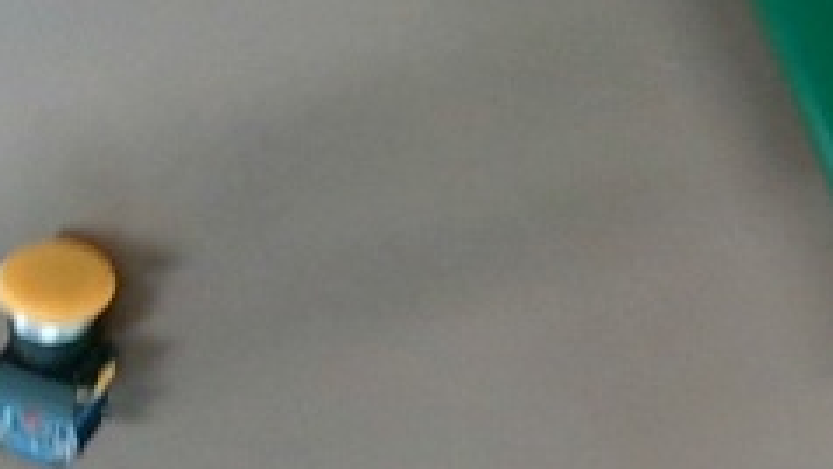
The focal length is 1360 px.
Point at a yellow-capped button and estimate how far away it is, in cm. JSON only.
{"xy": [50, 285], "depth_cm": 45.2}
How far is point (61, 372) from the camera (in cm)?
46.4
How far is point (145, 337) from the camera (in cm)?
48.4
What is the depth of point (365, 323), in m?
0.462
